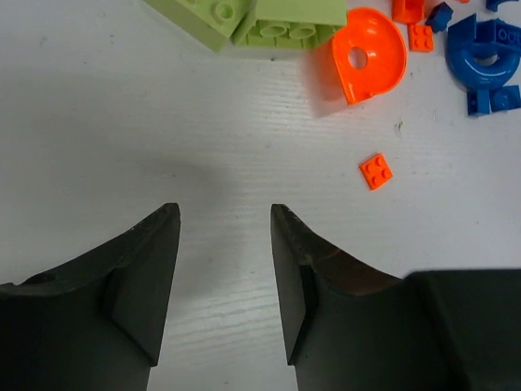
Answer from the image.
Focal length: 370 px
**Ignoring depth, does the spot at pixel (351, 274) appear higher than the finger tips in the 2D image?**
no

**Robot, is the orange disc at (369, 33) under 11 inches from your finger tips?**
yes

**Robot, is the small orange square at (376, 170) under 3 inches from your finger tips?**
no

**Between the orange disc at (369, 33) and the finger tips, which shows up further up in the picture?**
the orange disc at (369, 33)

